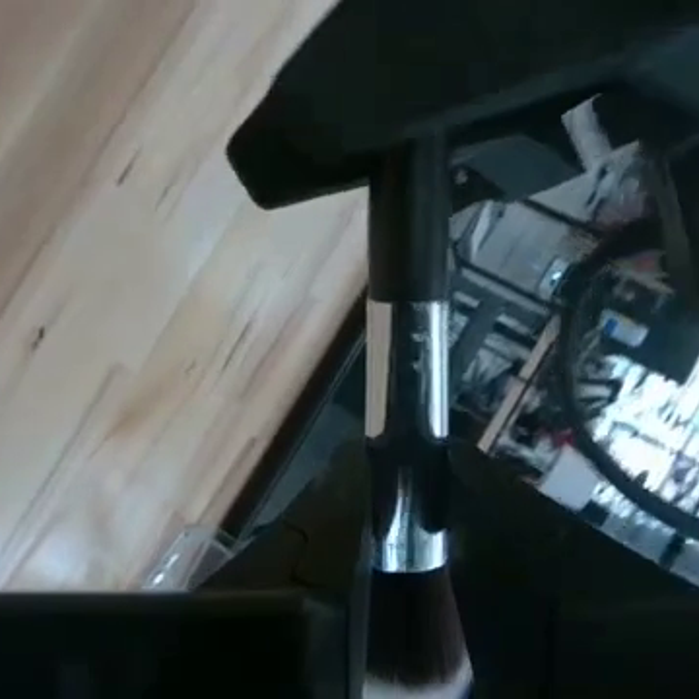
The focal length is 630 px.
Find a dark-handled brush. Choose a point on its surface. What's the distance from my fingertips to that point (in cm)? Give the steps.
Where the fingertips would meet: pixel (406, 459), depth ≈ 10.9 cm
Dark-handled brush: pixel (414, 583), depth ≈ 9.9 cm
Forward = object depth - fingertip depth = 9.9 - 10.9 = -1.0 cm
Right of the fingertips ≈ 0.0 cm
Down from the fingertips ≈ 1.8 cm
Total distance = sqrt(forward^2 + right^2 + down^2) = sqrt((-1.0)^2 + 0.0^2 + 1.8^2) = 2.1 cm
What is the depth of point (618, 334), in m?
3.123
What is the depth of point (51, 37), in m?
0.199
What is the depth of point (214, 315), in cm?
36.3
